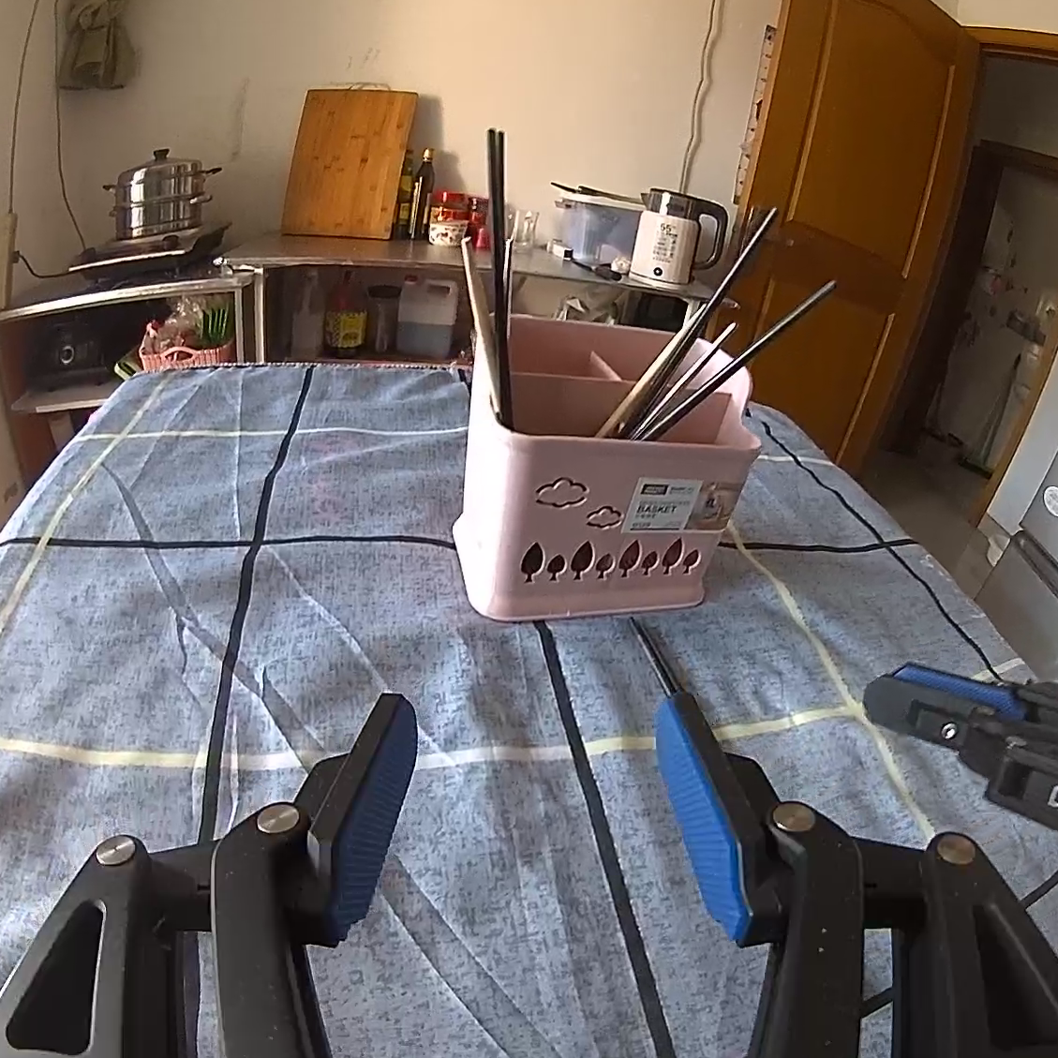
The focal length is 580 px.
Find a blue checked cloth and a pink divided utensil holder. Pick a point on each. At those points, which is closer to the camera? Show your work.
Blue checked cloth: at (247, 529), depth ≈ 32.9 cm
Pink divided utensil holder: at (571, 524), depth ≈ 28.8 cm
Compare the depths: 28.8 < 32.9
Answer: pink divided utensil holder
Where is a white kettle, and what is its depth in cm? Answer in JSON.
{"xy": [669, 232], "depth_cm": 113.7}
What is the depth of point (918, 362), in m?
2.538
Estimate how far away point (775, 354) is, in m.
1.493
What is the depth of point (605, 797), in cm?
23.1
